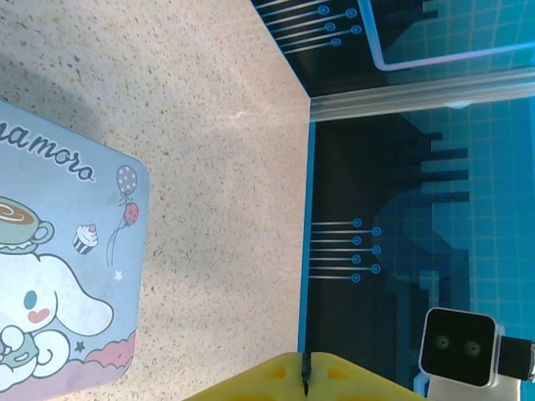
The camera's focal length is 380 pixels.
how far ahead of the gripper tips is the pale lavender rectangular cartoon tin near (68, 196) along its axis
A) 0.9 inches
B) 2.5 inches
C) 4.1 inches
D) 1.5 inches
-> C
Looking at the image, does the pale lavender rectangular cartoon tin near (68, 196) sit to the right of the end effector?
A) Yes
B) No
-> B
